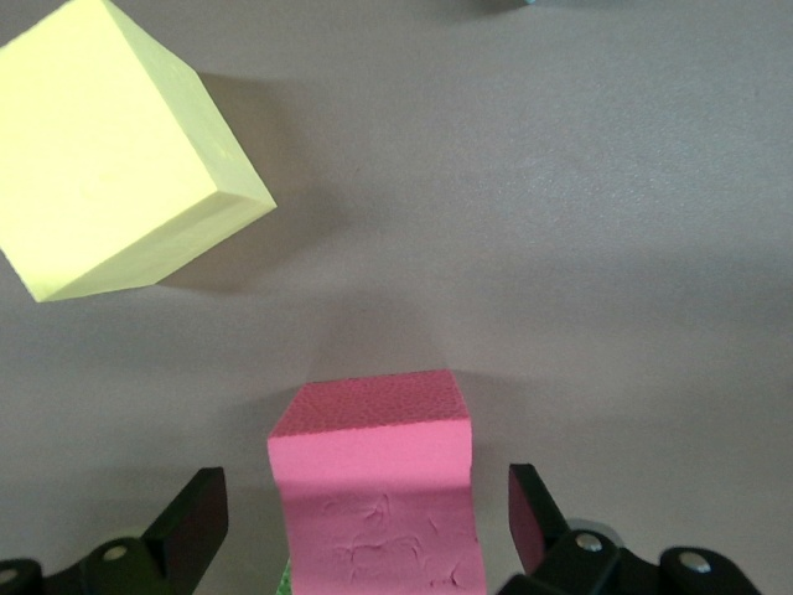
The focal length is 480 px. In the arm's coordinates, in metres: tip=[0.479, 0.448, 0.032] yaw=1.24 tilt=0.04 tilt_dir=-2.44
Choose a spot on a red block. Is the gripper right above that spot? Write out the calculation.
Red block: at (378, 485)
Where the gripper would land: (367, 474)
Gap right in the picture ≈ 0.006 m
Gap up in the picture ≈ 0.010 m (measured parallel to the ground, though from here the point appears below the landing spot)
Picture right, in the arm's axes = (cos(yaw), sin(yaw)) = (cos(1.24), sin(1.24)) = (0.325, 0.946)
Picture up, in the arm's axes = (-sin(yaw), cos(yaw)) = (-0.946, 0.325)
Move = gap right × picture right + gap up × picture up = 0.006 × (0.325, 0.946) + 0.010 × (-0.946, 0.325) = (-0.008, 0.009) m
Target = tip + move = (0.479, 0.448) + (-0.008, 0.009) = (0.471, 0.457) m
Distance to move = √((-0.008)² + 0.009²) = 0.012 m
Lined up (within 0.02 m)? 0.012 < 0.02, so yes
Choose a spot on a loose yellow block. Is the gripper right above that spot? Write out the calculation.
Loose yellow block: at (117, 154)
Where the gripper would land: (367, 474)
Gap right in the picture ≈ -0.061 m
Gap up in the picture ≈ 0.102 m
Picture right, in the arm's axes = (cos(yaw), sin(yaw)) = (cos(1.24), sin(1.24)) = (0.325, 0.946)
Picture up, in the arm's axes = (-sin(yaw), cos(yaw)) = (-0.946, 0.325)
Move = gap right × picture right + gap up × picture up = -0.061 × (0.325, 0.946) + 0.102 × (-0.946, 0.325) = (-0.116, -0.025) m
Target = tip + move = (0.479, 0.448) + (-0.116, -0.025) = (0.363, 0.423) m
Distance to move = √((-0.116)² + (-0.025)²) = 0.119 m
Lined up (within 0.02 m)? 0.119 ≥ 0.02, so no
